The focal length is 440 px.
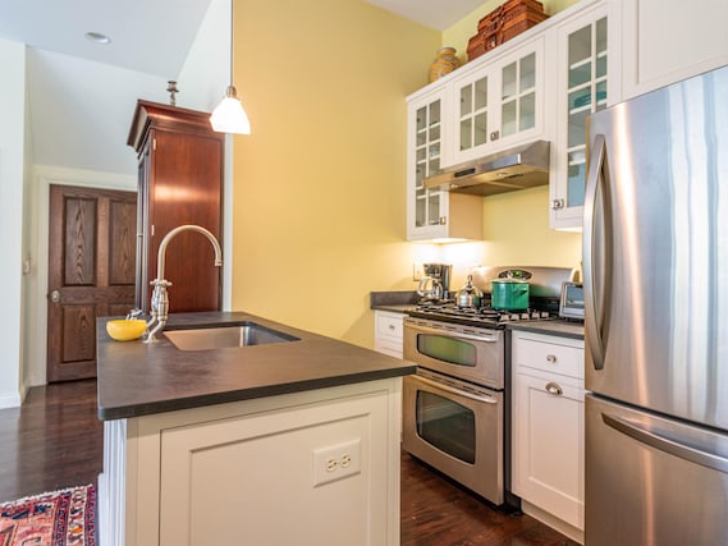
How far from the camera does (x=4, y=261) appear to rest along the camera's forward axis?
12.1 feet

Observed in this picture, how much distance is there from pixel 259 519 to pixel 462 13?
3494mm

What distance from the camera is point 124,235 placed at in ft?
16.1

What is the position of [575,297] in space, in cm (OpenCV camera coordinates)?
(104, 12, 211)

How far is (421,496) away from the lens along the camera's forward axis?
2.25m

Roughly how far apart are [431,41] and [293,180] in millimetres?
1717

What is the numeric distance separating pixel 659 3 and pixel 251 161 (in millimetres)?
2173

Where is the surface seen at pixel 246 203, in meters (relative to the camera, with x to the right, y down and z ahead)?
(-0.71, -0.42, 2.69)

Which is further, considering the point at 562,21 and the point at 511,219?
the point at 511,219

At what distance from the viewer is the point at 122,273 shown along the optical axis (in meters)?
4.92

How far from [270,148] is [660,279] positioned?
2252 millimetres

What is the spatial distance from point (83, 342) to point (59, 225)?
1236 mm

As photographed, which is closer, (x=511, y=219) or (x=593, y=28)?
(x=593, y=28)

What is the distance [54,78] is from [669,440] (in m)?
4.95

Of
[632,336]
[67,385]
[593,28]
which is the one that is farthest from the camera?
[67,385]

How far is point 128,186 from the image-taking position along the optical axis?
16.1 ft

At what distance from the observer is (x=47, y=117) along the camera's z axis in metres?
4.11

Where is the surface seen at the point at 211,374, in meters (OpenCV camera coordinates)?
(-0.37, 0.25, 1.09)

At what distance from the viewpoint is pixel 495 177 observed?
2549mm

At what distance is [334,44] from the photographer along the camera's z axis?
3.02m

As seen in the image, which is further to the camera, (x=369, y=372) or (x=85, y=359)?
(x=85, y=359)

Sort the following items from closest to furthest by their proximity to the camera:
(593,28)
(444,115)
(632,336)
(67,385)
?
(632,336)
(593,28)
(444,115)
(67,385)

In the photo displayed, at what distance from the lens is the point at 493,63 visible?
2613 millimetres
